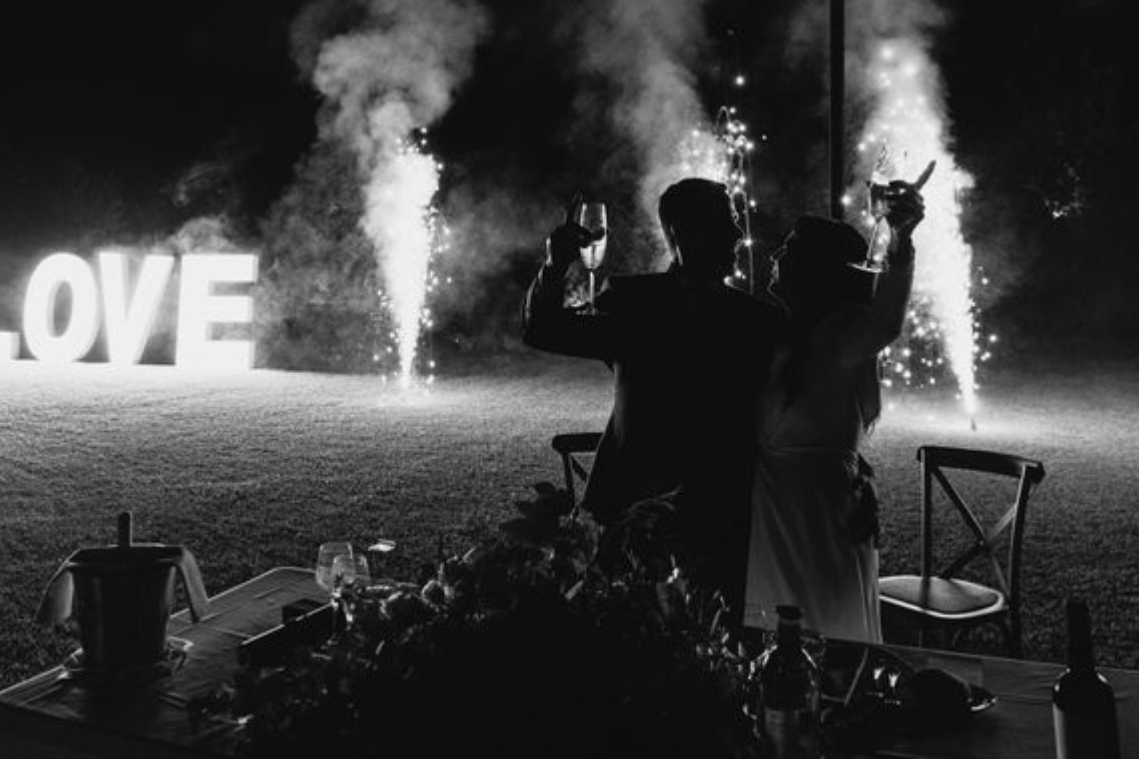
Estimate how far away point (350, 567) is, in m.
2.838
